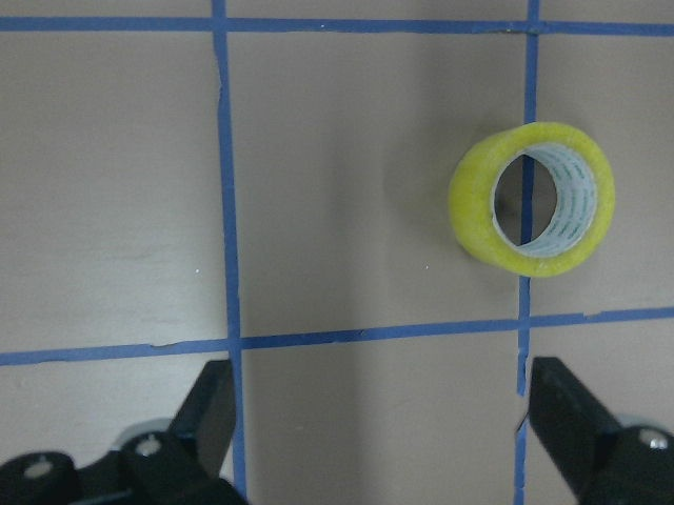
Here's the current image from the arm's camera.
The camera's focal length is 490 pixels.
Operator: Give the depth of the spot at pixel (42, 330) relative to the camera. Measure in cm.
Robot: Approx. 36.7 centimeters
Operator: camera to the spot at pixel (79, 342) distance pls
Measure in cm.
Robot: Approx. 37.1 centimeters
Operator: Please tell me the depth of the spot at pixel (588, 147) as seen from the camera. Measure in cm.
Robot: Approx. 35.3 centimeters
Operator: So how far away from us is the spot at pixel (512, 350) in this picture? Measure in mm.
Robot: Approx. 418 millimeters
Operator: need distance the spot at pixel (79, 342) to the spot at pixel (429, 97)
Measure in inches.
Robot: Approx. 12.8 inches
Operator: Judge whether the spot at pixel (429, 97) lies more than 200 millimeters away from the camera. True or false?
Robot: True
